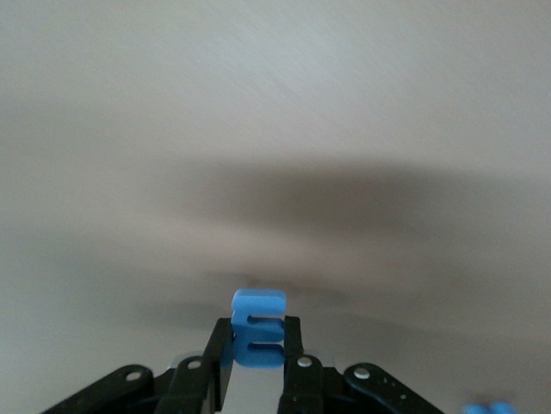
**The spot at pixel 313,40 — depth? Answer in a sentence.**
The depth of the spot at pixel 313,40 is 14.0 cm.

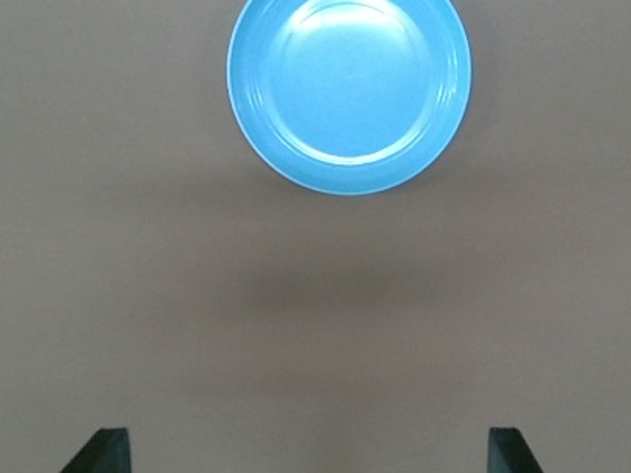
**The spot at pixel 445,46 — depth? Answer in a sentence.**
The depth of the spot at pixel 445,46 is 48.5 cm.

